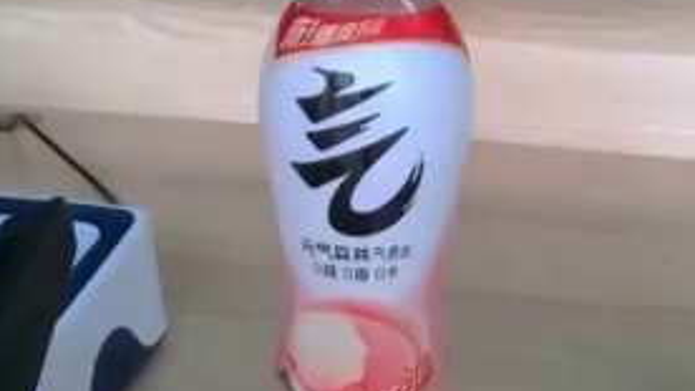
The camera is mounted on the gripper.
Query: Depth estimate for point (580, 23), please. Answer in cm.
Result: roughly 57.1 centimeters
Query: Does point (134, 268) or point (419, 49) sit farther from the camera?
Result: point (134, 268)
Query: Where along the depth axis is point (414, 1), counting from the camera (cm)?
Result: roughly 22.9 centimeters
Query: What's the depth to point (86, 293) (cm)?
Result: roughly 30.8 centimeters
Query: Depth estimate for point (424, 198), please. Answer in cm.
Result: roughly 24.0 centimeters
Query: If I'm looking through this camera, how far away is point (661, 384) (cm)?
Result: roughly 36.3 centimeters
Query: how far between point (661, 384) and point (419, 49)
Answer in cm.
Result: roughly 22.1 centimeters
